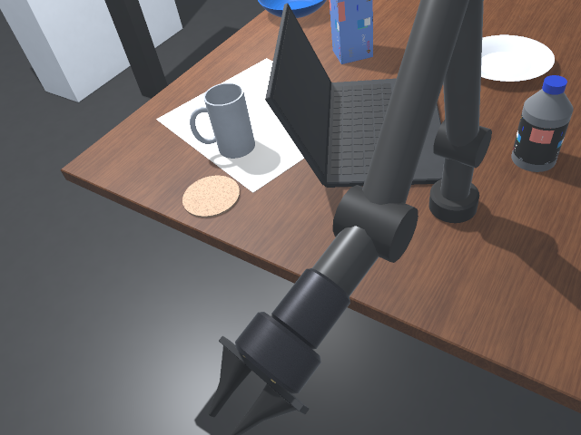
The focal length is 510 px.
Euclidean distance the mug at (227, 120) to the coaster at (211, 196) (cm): 13
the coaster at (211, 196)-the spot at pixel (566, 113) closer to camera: spot at pixel (566, 113)
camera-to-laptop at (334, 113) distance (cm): 96
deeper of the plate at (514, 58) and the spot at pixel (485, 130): plate at (514, 58)
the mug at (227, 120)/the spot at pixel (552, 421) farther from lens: spot at pixel (552, 421)
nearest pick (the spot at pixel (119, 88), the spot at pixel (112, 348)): spot at pixel (112, 348)
